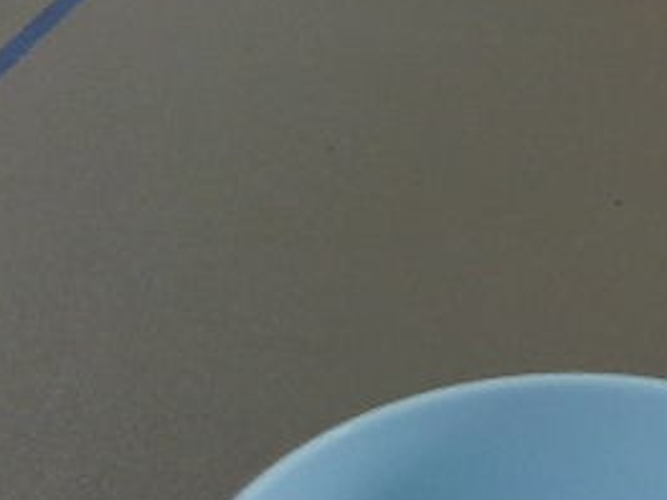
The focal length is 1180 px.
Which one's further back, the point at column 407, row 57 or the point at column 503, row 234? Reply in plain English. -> The more distant is the point at column 407, row 57.
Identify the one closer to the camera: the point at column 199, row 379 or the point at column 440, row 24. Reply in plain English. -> The nearer one is the point at column 199, row 379.
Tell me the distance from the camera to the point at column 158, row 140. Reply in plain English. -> The camera is 35 centimetres from the point at column 158, row 140.
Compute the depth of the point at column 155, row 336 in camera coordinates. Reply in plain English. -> Roughly 28 centimetres.
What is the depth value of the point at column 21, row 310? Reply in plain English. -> It's 30 centimetres away.
